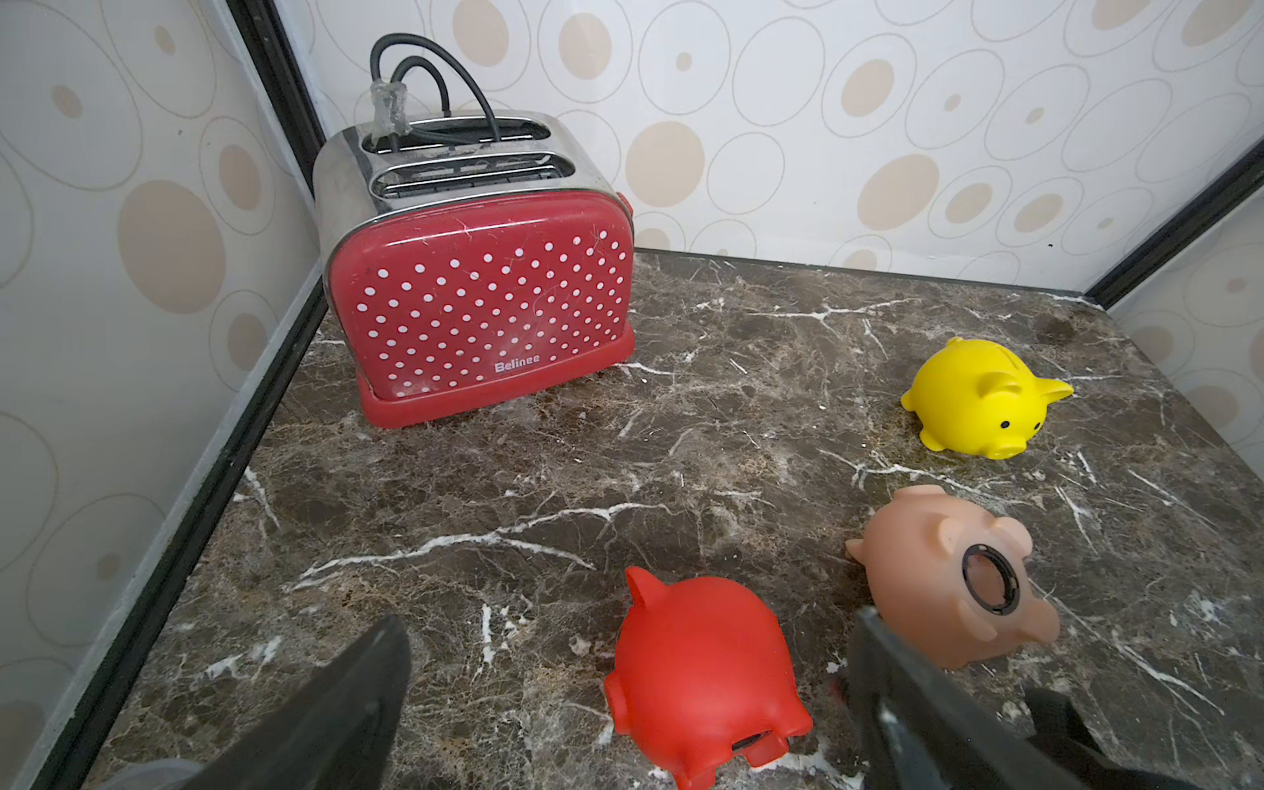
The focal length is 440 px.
[request] Can you work out the 3D position of the red polka-dot toaster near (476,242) relative to the camera? Please use x right, y down, z forward and give the numbers in centimetres.
[reply] (-10.8, -10.3, 31.9)
